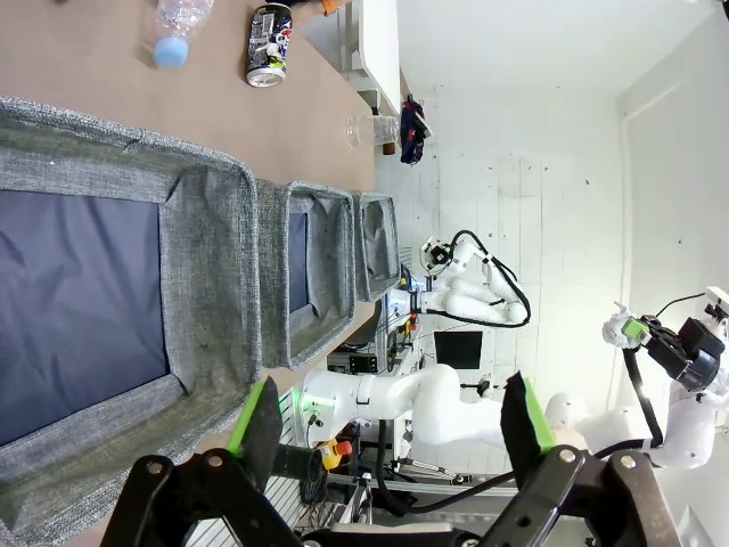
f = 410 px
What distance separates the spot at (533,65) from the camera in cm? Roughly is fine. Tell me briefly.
Approximately 273 cm.

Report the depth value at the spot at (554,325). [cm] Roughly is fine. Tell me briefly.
About 350 cm.

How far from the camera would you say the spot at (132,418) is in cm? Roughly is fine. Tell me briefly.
30 cm from the camera.

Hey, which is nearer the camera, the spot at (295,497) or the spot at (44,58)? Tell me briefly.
Looks like the spot at (44,58).

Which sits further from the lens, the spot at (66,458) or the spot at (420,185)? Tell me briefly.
the spot at (420,185)

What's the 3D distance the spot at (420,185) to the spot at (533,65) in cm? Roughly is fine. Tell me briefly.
~145 cm

